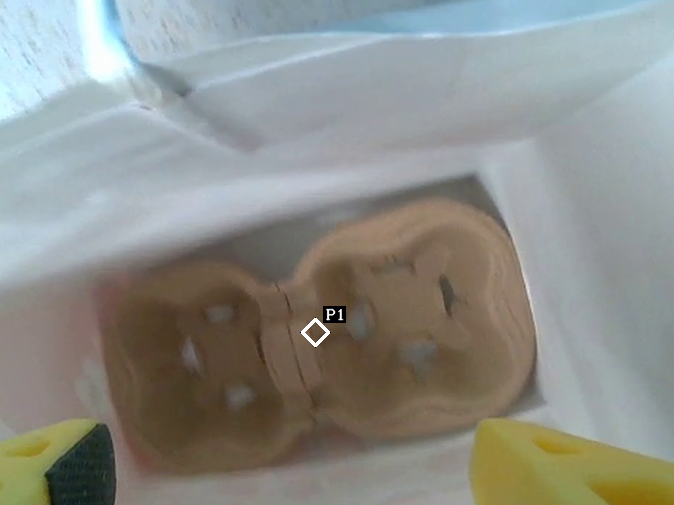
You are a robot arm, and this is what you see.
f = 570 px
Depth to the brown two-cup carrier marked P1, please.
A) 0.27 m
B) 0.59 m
A
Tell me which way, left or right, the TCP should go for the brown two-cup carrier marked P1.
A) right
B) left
A
